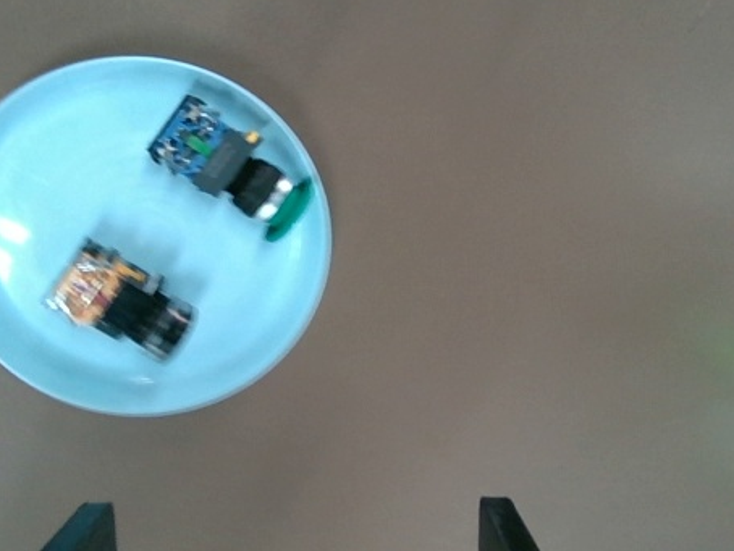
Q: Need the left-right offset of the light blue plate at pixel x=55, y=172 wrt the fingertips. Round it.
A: 13 cm to the left
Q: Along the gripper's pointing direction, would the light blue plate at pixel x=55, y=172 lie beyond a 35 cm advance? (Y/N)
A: N
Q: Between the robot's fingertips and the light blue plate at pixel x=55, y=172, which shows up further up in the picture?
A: The light blue plate at pixel x=55, y=172
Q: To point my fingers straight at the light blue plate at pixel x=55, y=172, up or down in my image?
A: Up
